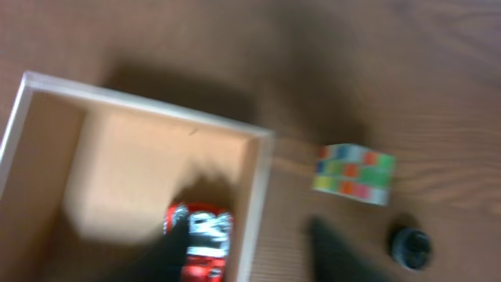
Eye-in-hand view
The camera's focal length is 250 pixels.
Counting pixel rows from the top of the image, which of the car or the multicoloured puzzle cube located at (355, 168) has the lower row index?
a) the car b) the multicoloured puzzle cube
b) the multicoloured puzzle cube
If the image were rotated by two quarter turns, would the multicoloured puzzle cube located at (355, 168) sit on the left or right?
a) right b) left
b) left
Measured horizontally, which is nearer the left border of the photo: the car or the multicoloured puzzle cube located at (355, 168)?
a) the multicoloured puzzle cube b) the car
b) the car
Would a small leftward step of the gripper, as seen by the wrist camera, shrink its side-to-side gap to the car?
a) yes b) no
a) yes
